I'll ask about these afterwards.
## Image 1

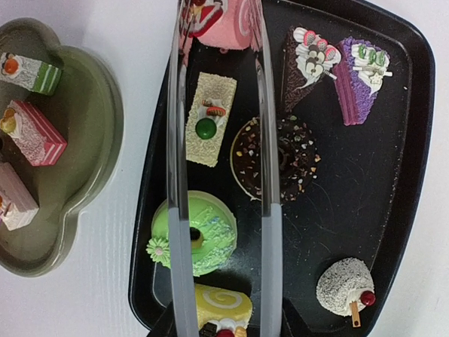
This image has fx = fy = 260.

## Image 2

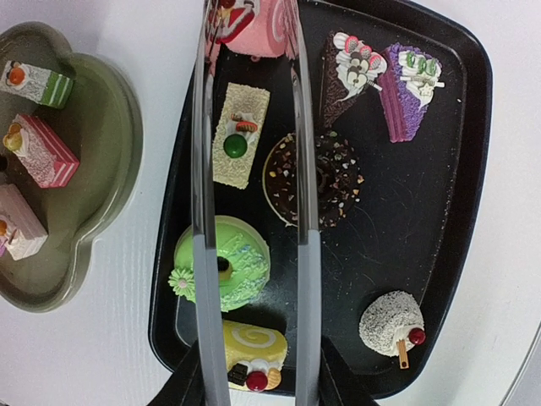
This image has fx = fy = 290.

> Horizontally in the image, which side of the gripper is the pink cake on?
left
